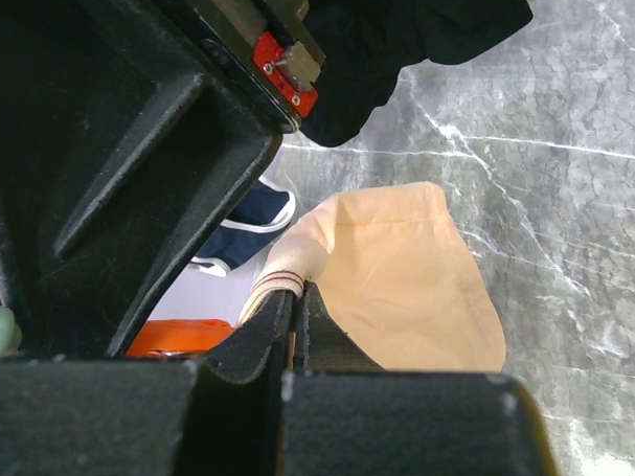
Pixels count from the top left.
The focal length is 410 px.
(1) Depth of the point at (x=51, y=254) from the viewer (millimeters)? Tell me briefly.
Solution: The point at (x=51, y=254) sits 83mm from the camera.
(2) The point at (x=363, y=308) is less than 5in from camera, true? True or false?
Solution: False.
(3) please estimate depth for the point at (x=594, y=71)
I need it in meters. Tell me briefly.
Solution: The distance between the lens and the point at (x=594, y=71) is 0.357m.
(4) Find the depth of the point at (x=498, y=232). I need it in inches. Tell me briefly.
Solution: The point at (x=498, y=232) sits 14.6in from the camera.
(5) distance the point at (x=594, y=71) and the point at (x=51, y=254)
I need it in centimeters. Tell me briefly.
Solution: From the point at (x=594, y=71) to the point at (x=51, y=254) it is 43.2cm.
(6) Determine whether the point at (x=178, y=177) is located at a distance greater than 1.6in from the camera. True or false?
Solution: True.
